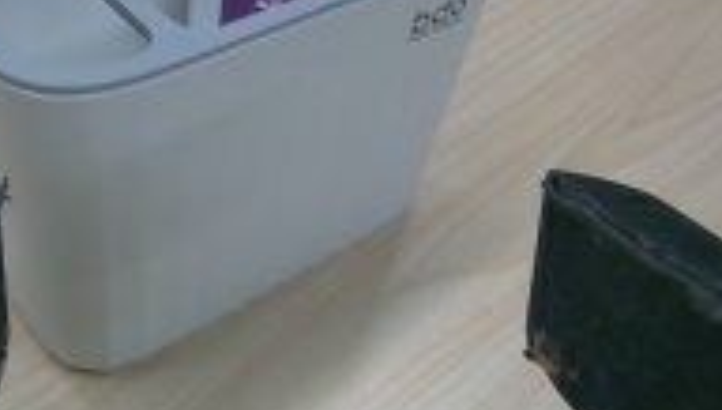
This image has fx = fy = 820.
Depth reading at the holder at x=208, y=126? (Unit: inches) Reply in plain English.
Around 7.1 inches.
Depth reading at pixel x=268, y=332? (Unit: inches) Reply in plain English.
Around 10.0 inches.
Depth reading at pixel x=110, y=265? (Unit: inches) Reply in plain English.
Around 7.7 inches.
